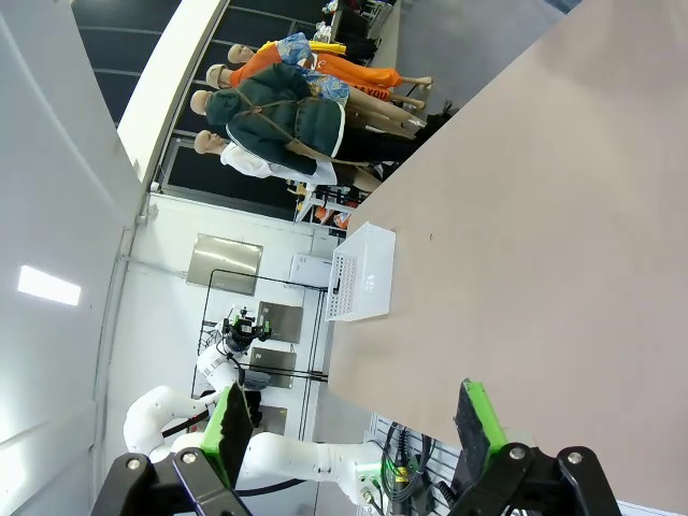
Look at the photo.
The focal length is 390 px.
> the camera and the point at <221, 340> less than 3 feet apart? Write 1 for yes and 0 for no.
0
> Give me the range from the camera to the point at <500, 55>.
about 6.5 feet
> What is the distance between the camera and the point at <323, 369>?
about 14.2 feet
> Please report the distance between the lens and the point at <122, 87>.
about 11.5 feet
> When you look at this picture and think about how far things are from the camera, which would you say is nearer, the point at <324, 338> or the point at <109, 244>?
the point at <109, 244>
